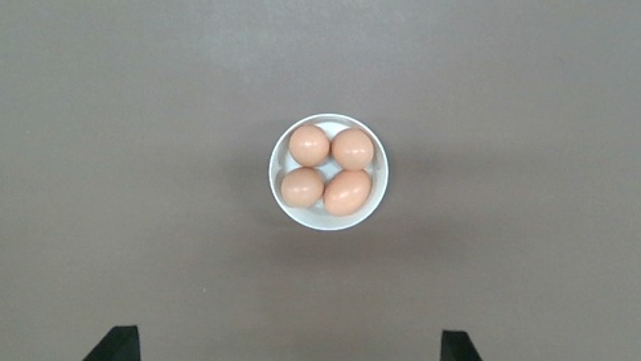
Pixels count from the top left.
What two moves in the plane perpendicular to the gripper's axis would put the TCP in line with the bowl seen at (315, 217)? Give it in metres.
Move the gripper 0.001 m right and 0.046 m down.
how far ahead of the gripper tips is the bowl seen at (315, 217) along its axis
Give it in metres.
0.356 m.
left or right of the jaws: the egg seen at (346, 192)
Right, as far as I can tell.
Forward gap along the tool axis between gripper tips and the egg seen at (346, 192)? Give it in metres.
Estimated 0.328 m.
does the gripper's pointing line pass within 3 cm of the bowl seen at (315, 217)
No
